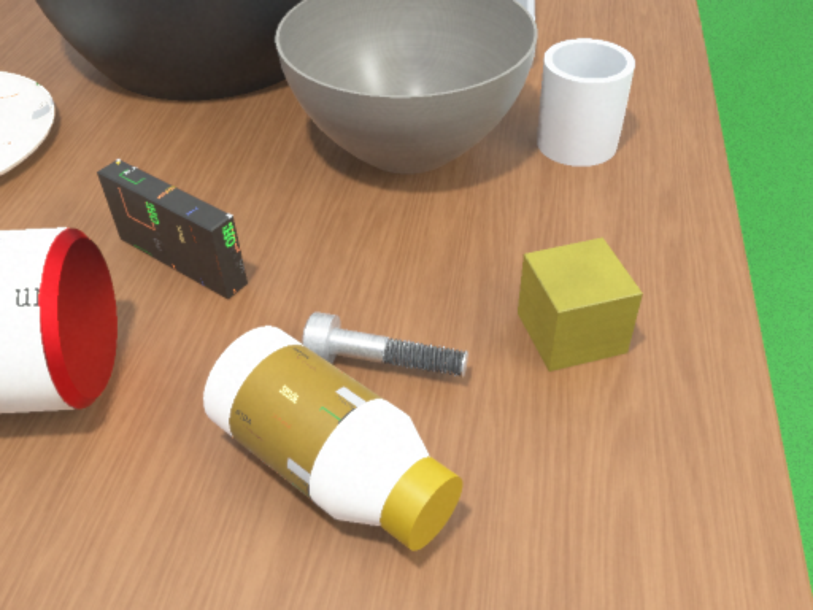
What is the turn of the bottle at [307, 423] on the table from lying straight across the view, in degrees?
41°
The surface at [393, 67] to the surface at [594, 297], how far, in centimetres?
23.6 cm
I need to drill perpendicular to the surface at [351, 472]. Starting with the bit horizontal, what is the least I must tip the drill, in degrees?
43°
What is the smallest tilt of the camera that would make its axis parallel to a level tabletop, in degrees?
45°
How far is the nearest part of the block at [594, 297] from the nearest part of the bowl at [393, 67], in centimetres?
8.6 cm
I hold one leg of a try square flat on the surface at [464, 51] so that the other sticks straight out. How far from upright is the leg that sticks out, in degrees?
61°
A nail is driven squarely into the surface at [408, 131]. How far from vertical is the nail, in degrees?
72°
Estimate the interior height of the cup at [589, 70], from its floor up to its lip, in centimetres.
4.9 cm
